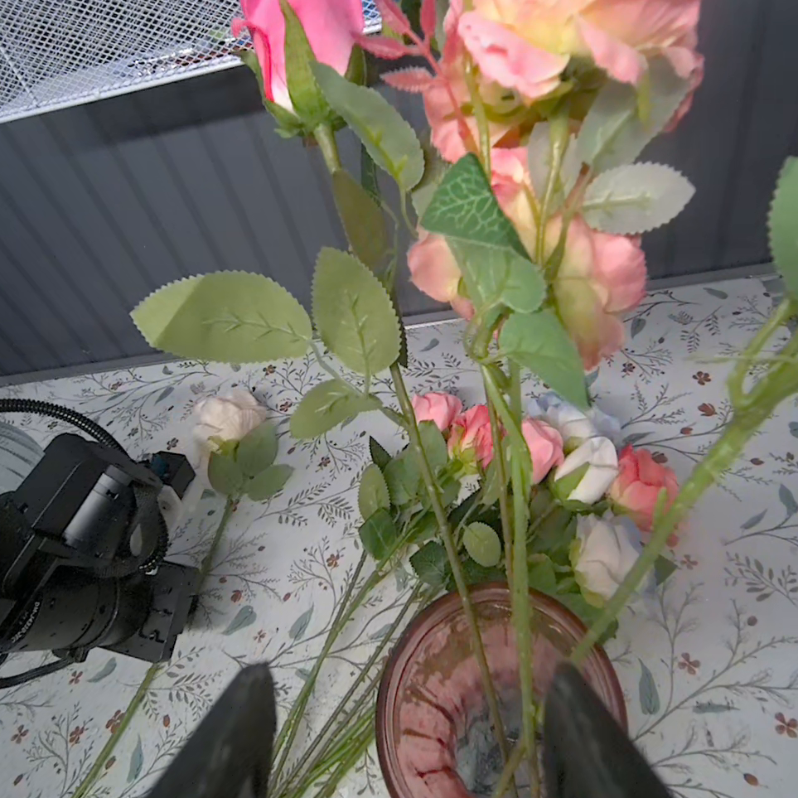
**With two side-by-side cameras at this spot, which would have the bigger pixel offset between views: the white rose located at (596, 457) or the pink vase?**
The pink vase.

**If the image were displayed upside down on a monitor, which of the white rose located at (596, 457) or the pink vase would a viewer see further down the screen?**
The white rose.

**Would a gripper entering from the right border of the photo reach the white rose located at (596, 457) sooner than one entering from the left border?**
Yes.

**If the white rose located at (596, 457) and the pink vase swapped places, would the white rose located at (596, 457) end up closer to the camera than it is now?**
Yes.

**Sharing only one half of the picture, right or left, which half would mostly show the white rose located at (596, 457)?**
Right.

